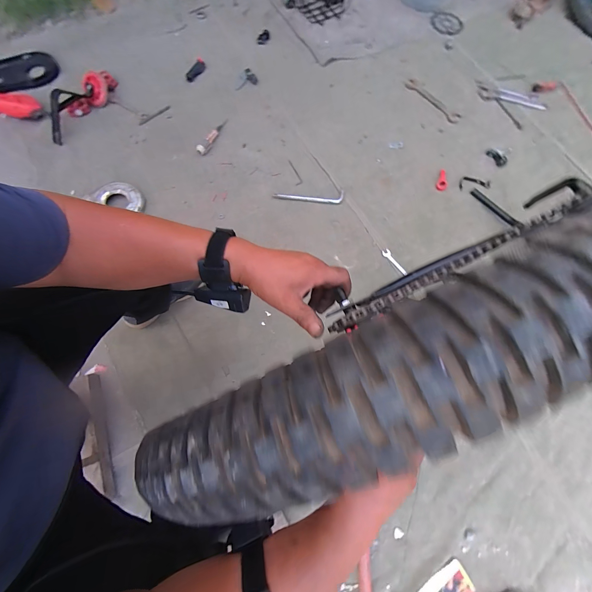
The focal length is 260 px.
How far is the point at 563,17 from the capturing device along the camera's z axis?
113.3cm

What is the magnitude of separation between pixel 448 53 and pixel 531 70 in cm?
35.4

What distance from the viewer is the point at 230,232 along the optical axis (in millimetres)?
328

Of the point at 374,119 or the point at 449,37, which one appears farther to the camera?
the point at 449,37

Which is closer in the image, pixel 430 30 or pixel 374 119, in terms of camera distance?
pixel 374 119

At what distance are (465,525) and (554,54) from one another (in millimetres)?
1767

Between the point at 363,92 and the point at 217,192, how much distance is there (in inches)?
28.08

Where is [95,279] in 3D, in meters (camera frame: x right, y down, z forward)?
(-0.232, -0.019, 0.306)

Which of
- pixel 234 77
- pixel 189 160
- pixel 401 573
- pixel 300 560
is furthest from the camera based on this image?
pixel 234 77

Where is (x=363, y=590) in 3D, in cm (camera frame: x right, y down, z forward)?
(15.5, 67.8, 61.0)

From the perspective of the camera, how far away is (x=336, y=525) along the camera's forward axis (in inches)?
9.53

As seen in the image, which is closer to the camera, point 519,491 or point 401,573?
point 401,573

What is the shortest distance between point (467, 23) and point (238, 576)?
6.027 ft

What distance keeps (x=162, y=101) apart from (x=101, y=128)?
0.256 meters

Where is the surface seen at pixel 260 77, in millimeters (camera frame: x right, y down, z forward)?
(-146, -892, 1082)

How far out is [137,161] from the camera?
96.0 cm

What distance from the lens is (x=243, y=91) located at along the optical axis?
104.0 cm

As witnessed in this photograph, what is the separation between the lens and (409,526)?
0.682m

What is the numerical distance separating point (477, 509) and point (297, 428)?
91.4 cm

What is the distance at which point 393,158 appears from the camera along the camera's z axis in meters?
0.965

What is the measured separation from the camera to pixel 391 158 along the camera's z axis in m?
0.966

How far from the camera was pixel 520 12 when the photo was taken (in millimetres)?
1103

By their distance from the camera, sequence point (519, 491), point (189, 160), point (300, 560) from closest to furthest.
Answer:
point (300, 560), point (519, 491), point (189, 160)
